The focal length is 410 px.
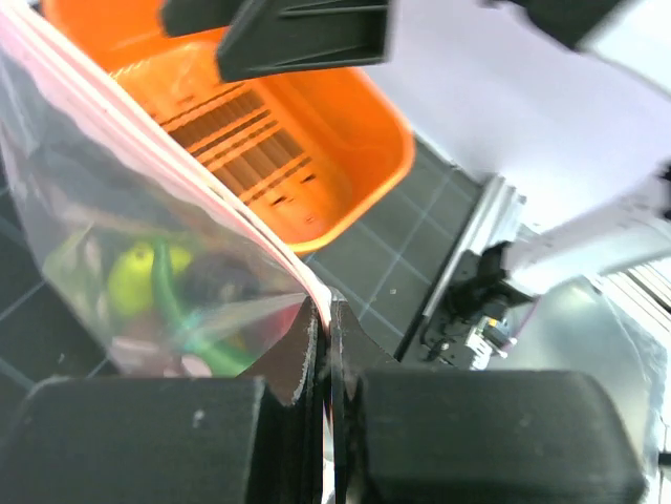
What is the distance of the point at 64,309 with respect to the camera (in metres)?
0.44

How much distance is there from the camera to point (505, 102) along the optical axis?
0.71 m

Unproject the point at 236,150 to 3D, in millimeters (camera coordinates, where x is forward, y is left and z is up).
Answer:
(579, 141, 146)

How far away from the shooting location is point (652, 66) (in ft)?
0.86

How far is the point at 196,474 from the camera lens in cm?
2.9

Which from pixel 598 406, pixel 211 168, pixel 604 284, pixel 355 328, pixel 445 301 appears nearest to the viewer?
pixel 598 406

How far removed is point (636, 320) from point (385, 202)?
0.59m

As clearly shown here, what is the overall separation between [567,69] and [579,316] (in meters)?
0.43

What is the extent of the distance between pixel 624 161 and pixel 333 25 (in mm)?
698

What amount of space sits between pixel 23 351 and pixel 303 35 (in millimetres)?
434

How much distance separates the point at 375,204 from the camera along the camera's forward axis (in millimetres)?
673

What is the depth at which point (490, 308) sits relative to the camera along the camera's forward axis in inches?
22.37

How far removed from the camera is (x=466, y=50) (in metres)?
0.68

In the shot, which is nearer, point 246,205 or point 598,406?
point 598,406

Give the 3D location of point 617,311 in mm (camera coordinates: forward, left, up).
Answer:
(814, -561, -114)

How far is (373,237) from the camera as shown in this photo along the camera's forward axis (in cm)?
64.7

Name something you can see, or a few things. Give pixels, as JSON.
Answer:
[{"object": "pink strip", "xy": [210, 194]}]

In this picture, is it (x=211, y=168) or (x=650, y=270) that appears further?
(x=650, y=270)
